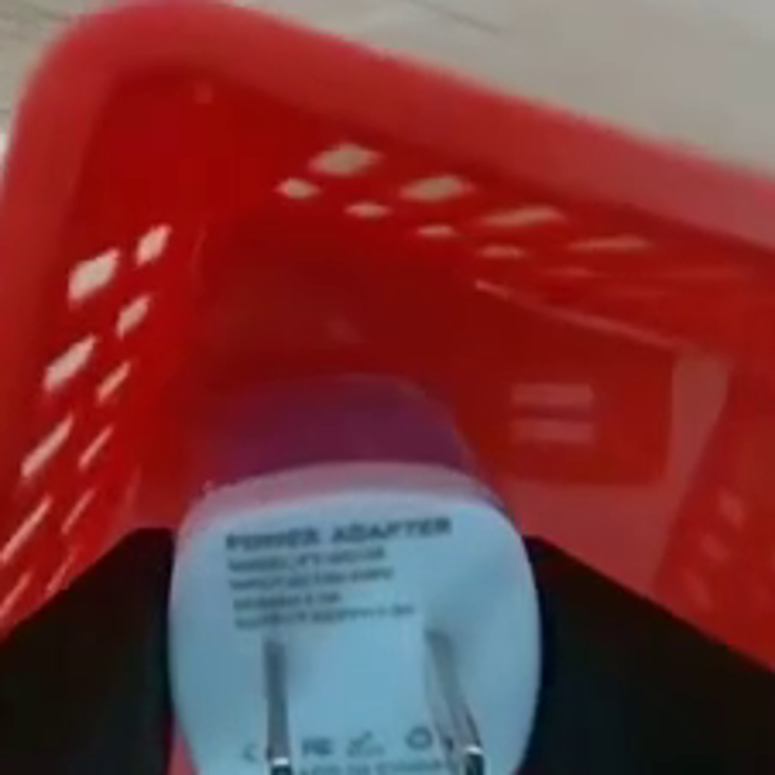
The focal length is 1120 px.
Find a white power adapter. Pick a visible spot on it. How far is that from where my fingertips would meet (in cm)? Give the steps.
Where the fingertips would meet: pixel (344, 583), depth ≈ 10.9 cm
White power adapter: pixel (351, 646), depth ≈ 8.2 cm
Forward = object depth − fingertip depth = 8.2 − 10.9 = -2.7 cm
Right of the fingertips ≈ -0.2 cm
Down from the fingertips ≈ 0.0 cm
Total distance = √(forward² + right² + down²) = √((-2.7)² + (-0.2)² + 0.0²) = 2.7 cm
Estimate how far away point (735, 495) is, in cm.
12.4
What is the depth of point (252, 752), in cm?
8.4
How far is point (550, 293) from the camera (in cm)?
11.7
